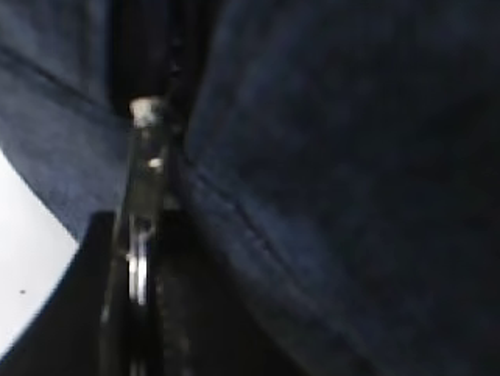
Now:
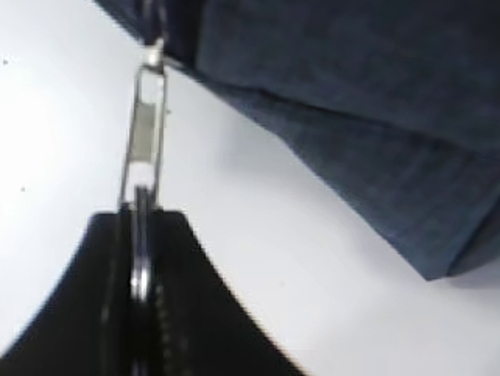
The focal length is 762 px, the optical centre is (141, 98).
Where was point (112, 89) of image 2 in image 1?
out of view
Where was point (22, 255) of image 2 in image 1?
out of view
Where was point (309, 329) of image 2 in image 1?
out of view
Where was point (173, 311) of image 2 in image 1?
on the gripper
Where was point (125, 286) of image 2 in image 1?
on the gripper
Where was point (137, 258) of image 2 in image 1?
on the gripper
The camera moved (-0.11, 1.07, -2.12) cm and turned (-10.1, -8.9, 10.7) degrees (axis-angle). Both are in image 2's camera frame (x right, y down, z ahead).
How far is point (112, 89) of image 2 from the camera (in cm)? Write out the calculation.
In image 1: out of view, so can't triangulate
Estimated depth ≈ 21.4 cm
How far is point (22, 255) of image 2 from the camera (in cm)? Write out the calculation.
In image 1: out of view, so can't triangulate
Estimated depth ≈ 20.8 cm
